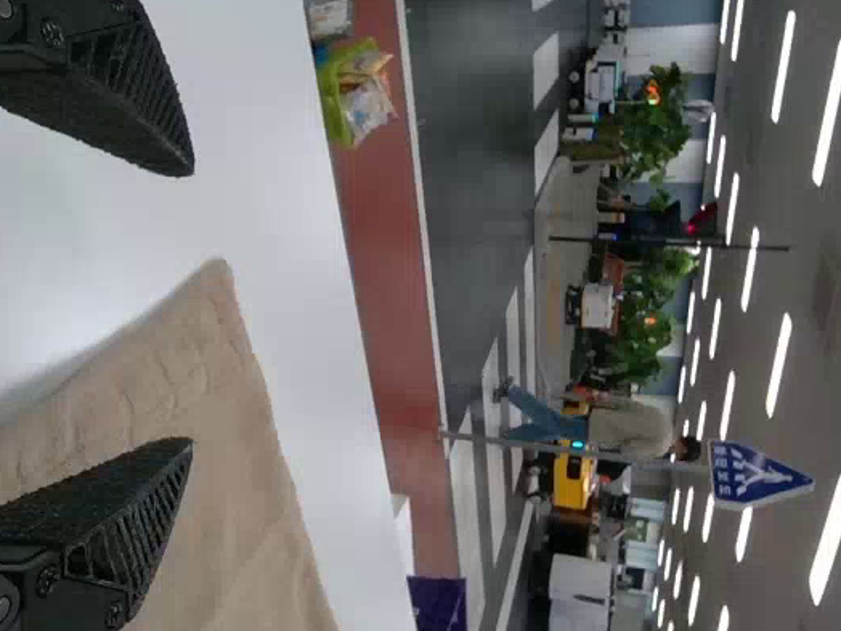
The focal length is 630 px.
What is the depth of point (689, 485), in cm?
943.0
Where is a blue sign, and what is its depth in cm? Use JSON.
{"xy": [756, 474], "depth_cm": 324.1}
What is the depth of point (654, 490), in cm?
1016.4
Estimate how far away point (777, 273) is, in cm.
712.0
